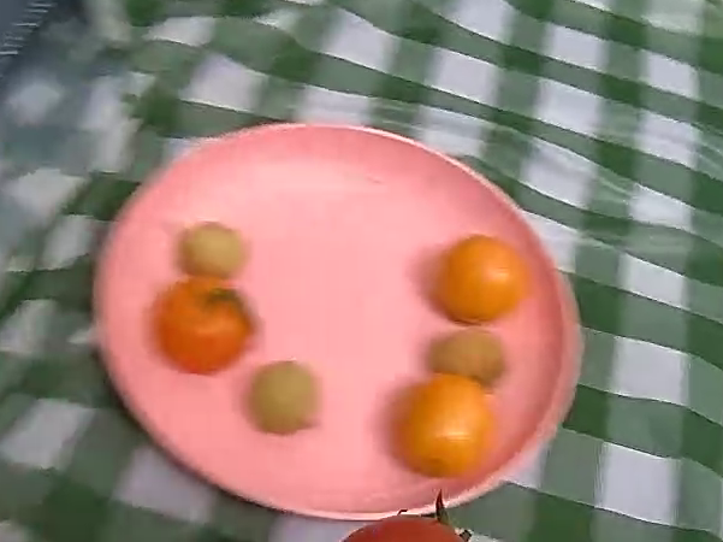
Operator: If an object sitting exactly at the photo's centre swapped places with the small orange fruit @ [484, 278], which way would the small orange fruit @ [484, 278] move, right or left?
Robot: left
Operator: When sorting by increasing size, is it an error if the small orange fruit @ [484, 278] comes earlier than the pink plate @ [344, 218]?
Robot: no
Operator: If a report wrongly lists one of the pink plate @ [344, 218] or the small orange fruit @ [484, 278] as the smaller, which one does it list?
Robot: the pink plate
